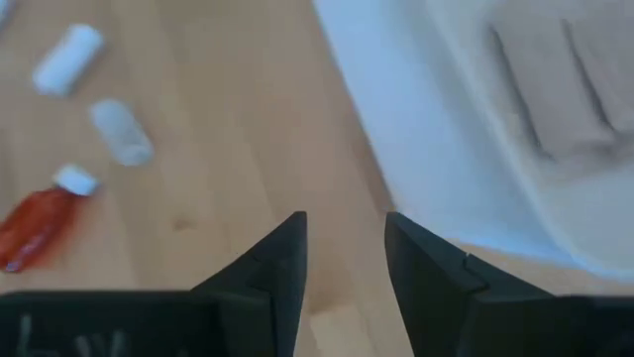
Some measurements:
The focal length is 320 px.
the white roll located at <57, 72> side relative to gripper (left/right) - Left
hand lateral shift for the red bottle - Left 25.3 centimeters
the white roll located at <57, 72> forward separation from the fingertips along the tool axis - 24.0 centimeters
